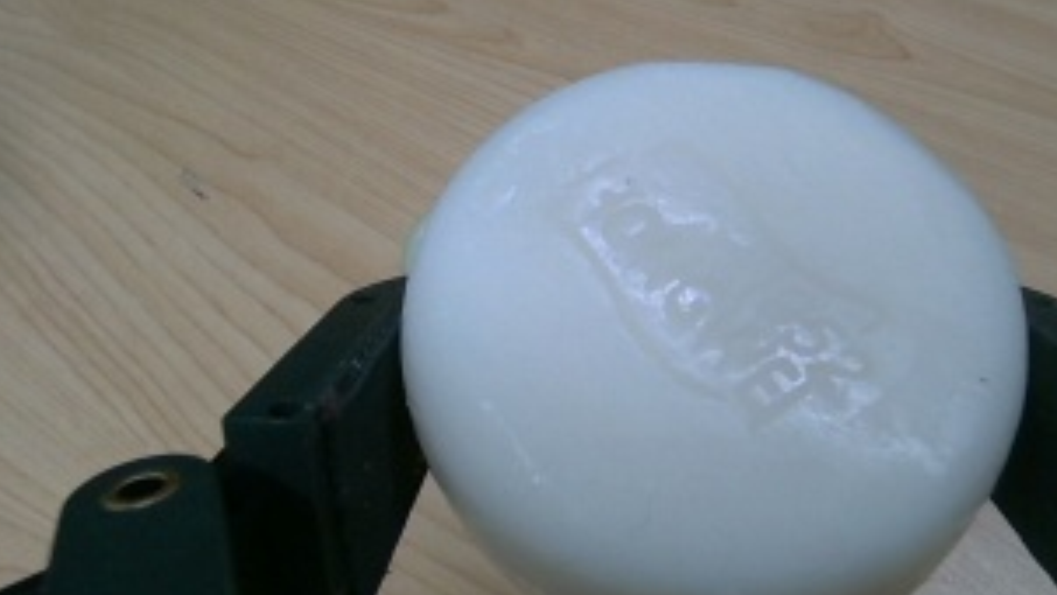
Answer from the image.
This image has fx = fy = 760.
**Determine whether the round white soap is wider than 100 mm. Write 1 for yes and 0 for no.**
0

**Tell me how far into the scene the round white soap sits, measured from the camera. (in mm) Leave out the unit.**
70

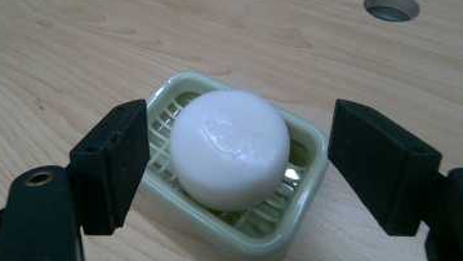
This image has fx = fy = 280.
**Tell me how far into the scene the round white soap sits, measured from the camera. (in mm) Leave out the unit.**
145

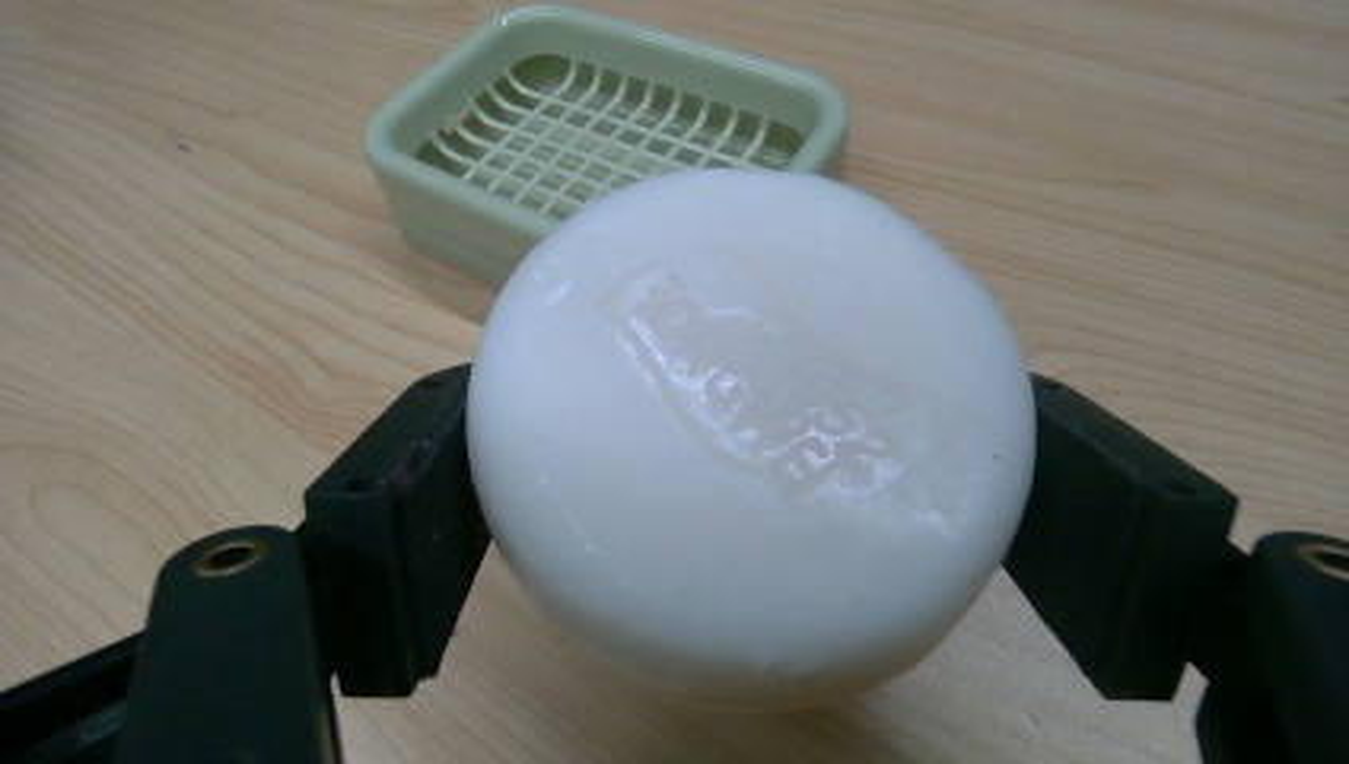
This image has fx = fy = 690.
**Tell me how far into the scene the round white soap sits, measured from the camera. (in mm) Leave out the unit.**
69

